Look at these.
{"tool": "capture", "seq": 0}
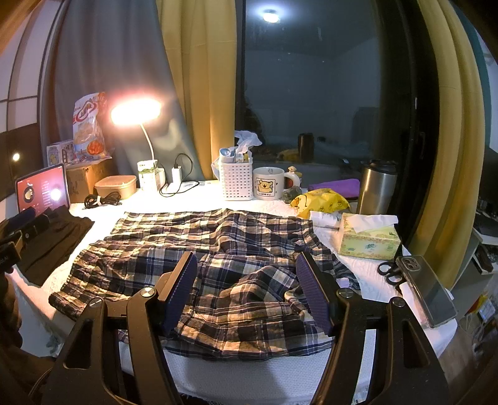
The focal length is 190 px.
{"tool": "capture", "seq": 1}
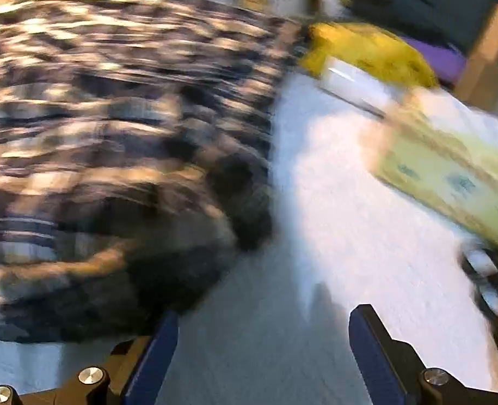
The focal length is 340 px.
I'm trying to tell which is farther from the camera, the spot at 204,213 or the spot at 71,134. The spot at 71,134.
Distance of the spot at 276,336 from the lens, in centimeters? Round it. ~14 centimeters.
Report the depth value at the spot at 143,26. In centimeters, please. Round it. ~31 centimeters.
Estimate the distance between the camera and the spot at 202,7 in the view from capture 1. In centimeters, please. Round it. ~35 centimeters.
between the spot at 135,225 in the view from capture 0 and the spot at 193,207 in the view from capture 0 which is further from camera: The spot at 193,207 in the view from capture 0.
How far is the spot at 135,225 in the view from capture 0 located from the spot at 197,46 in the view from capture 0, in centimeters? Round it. ~55 centimeters.
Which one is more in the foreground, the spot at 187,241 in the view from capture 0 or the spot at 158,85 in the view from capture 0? The spot at 187,241 in the view from capture 0.
